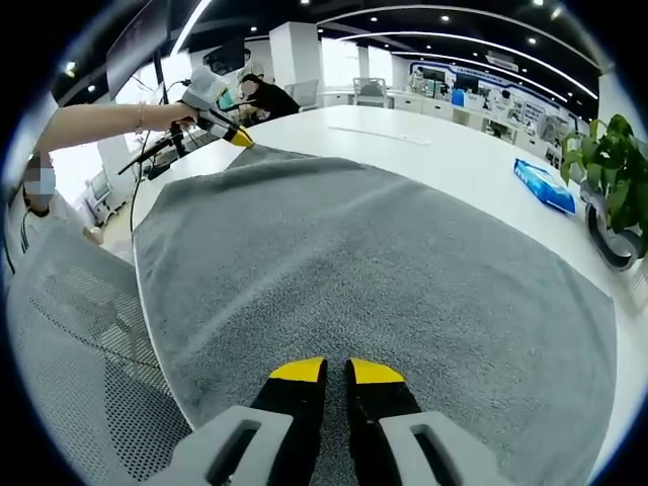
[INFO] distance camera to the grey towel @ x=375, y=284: 158 millimeters
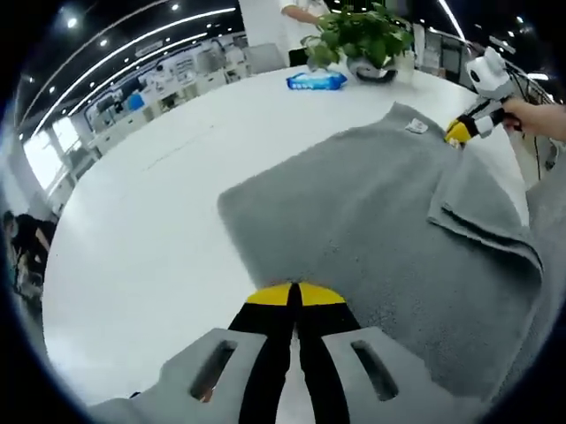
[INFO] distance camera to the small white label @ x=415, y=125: 241 millimeters
